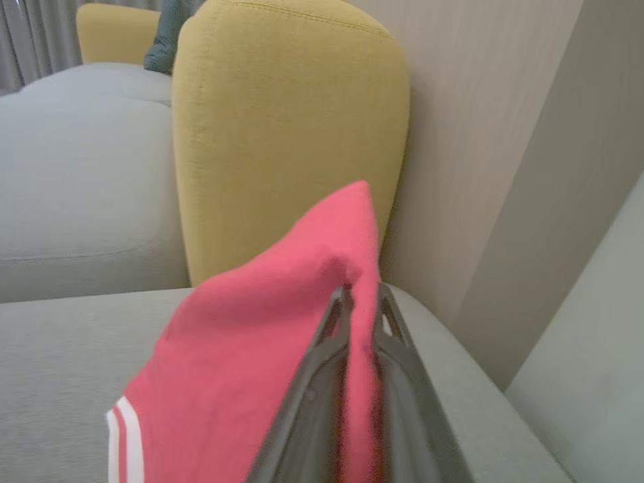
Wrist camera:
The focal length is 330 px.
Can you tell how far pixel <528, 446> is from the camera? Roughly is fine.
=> 23 cm.
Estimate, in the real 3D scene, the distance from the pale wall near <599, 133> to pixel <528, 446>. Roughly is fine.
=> 31 cm.
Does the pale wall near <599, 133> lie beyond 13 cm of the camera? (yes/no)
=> Yes.
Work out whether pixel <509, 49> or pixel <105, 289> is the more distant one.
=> Pixel <105, 289>.
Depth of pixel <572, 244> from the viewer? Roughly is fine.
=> 39 cm.
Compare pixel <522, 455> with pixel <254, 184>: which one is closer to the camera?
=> Pixel <522, 455>.
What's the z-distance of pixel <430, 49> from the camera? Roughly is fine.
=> 45 cm.
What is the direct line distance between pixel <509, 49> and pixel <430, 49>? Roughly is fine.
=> 14 cm.
